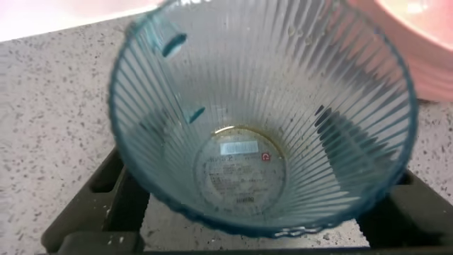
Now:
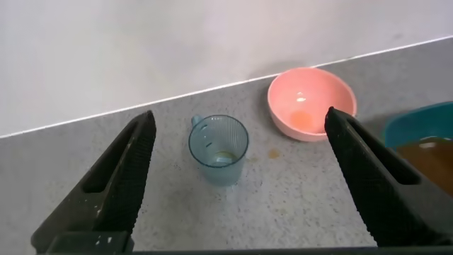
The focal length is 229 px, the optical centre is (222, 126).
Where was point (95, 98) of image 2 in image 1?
out of view
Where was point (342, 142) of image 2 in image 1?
on the gripper
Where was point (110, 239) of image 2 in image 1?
on the gripper
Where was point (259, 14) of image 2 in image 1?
out of view
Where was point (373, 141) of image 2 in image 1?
on the gripper
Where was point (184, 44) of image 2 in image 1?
out of view
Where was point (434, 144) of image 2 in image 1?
out of view
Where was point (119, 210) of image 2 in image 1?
on the gripper
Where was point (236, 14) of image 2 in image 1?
out of view
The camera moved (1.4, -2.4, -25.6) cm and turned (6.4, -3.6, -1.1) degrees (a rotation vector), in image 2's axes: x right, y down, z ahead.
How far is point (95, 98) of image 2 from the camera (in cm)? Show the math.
Match in image 1: out of view, so can't triangulate
Depth ≈ 45.7 cm
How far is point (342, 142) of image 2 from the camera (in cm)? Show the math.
Match in image 1: it moves with the camera, so can't triangulate
Depth ≈ 10.2 cm
